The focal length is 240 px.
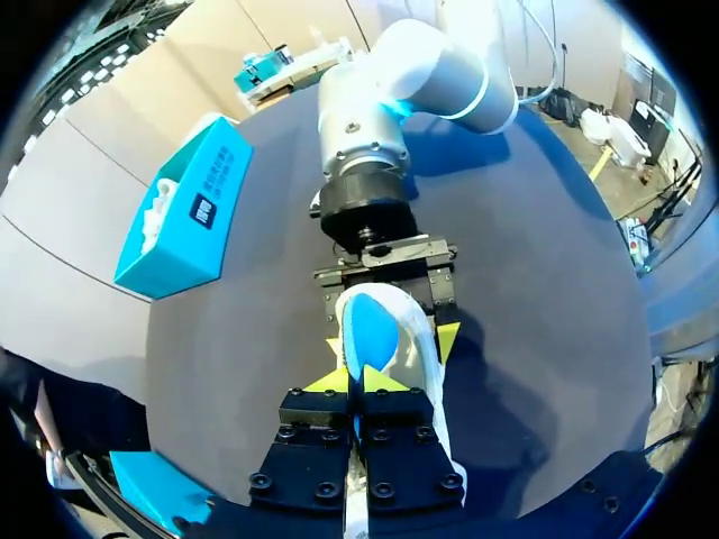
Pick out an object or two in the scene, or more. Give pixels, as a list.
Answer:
- blue foam insole (369, 327)

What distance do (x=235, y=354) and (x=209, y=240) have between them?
0.664 ft

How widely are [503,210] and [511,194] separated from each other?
31mm

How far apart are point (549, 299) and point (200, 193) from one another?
541 millimetres

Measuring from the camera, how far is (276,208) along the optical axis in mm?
382

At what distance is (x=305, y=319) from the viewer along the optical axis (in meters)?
0.285

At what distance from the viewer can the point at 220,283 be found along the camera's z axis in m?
0.366

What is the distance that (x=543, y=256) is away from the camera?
211 millimetres

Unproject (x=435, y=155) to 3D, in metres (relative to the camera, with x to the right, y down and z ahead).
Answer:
(0.117, -0.180, 0.312)

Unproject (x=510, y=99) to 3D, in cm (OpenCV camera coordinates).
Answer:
(17.5, -20.1, 17.1)

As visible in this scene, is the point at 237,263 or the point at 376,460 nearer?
the point at 376,460

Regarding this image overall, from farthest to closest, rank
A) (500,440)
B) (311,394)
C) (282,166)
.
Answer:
(282,166)
(500,440)
(311,394)

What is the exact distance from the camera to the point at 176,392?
0.319m

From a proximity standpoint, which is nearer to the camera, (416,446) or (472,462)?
(416,446)

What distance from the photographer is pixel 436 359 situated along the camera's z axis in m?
0.149

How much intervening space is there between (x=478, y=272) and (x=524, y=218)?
0.100 metres

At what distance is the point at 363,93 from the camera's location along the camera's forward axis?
20.9cm

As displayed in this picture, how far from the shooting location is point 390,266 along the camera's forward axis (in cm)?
20.8
